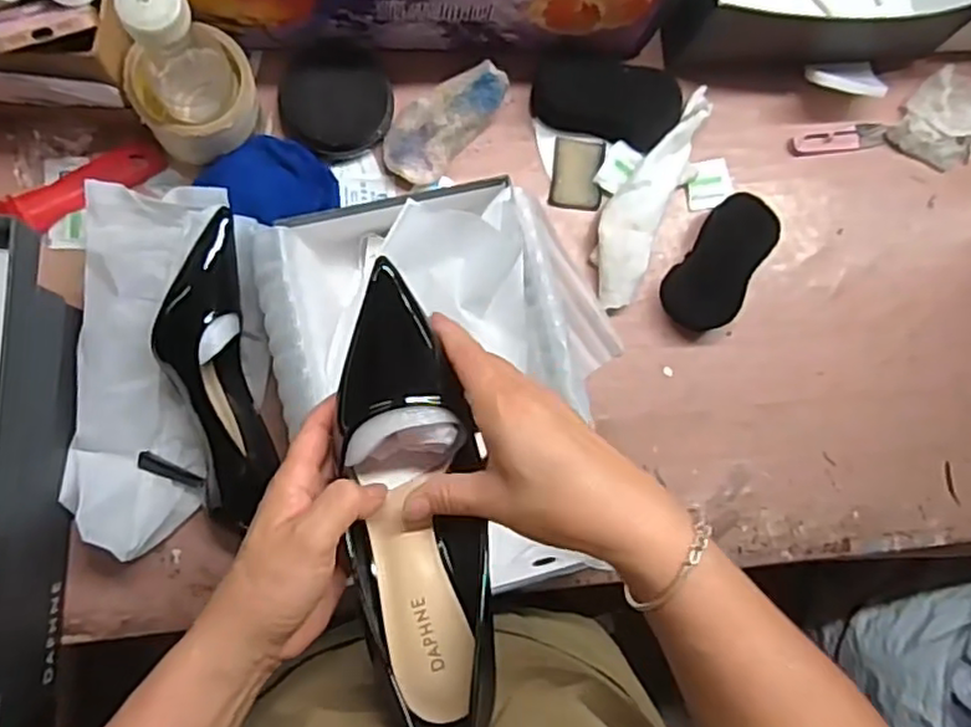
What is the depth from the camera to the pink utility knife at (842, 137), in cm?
69.0
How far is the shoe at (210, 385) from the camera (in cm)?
55.6
